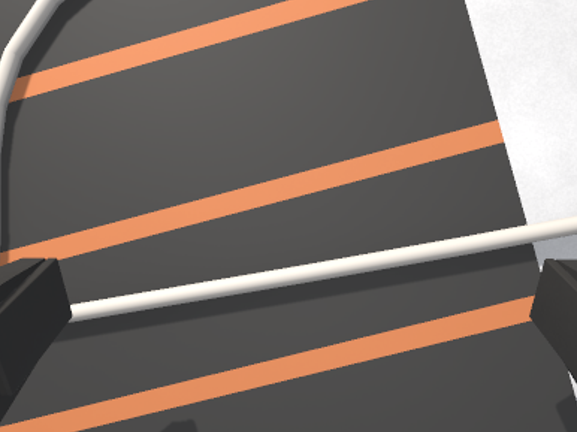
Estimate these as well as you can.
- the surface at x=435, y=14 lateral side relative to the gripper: right
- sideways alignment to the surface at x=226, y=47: left: 0.9 in
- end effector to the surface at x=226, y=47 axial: 2.4 in
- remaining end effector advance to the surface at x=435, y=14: 2.4 in
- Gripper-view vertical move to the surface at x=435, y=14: up
